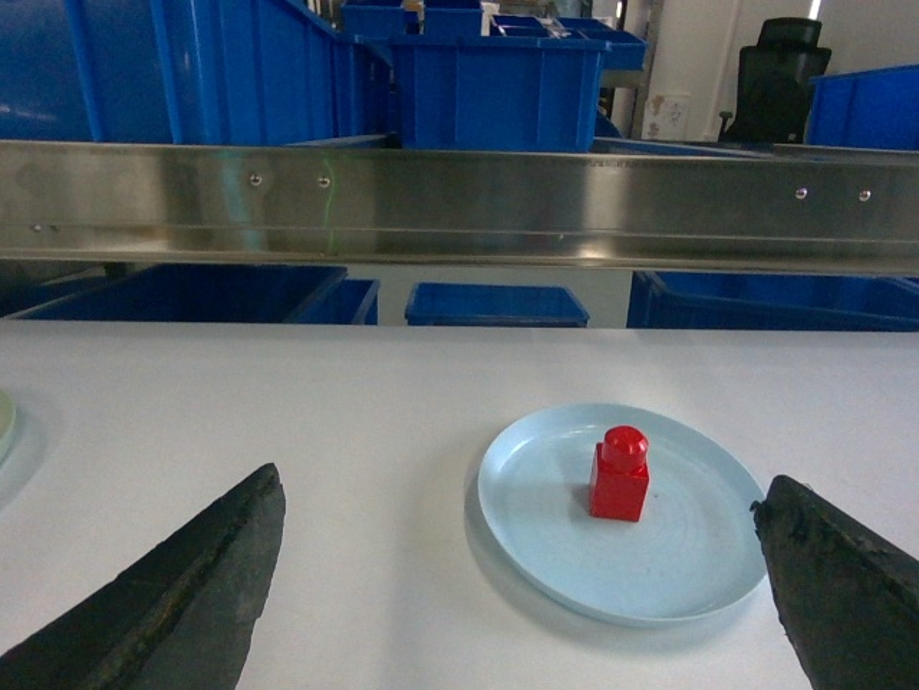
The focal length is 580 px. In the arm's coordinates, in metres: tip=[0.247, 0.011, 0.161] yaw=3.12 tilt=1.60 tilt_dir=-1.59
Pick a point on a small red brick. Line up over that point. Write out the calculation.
Small red brick: pixel (618, 476)
Spot straight below the gripper: below the image
Gap right in the image ≈ 0.079 m
Gap up in the image ≈ 0.193 m
Image right, in the arm's axes = (cos(yaw), sin(yaw)) = (cos(3.12), sin(3.12)) = (-1.000, 0.022)
Image up, in the arm's axes = (-sin(yaw), cos(yaw)) = (-0.022, -1.000)
Move = gap right × image right + gap up × image up = 0.079 × (-1.000, 0.022) + 0.193 × (-0.022, -1.000) = (-0.083, -0.191) m
Goal = tip + move = (0.247, 0.011) + (-0.083, -0.191) = (0.164, -0.180) m
Distance to move = √((-0.083)² + (-0.191)²) = 0.208 m
Lined up before moving (within 0.02 m)? 0.208 ≥ 0.02, so no
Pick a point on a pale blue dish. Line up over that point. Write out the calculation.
Pale blue dish: pixel (621, 569)
Spot straight below the gripper: below the image
Gap right in the image ≈ 0.079 m
Gap up in the image ≈ 0.157 m
Image right, in the arm's axes = (cos(yaw), sin(yaw)) = (cos(3.12), sin(3.12)) = (-1.000, 0.022)
Image up, in the arm's axes = (-sin(yaw), cos(yaw)) = (-0.022, -1.000)
Move = gap right × image right + gap up × image up = 0.079 × (-1.000, 0.022) + 0.157 × (-0.022, -1.000) = (-0.082, -0.155) m
Goal = tip + move = (0.247, 0.011) + (-0.082, -0.155) = (0.165, -0.144) m
Distance to move = √((-0.082)² + (-0.155)²) = 0.175 m
Lined up before moving (within 0.02 m)? 0.175 ≥ 0.02, so no
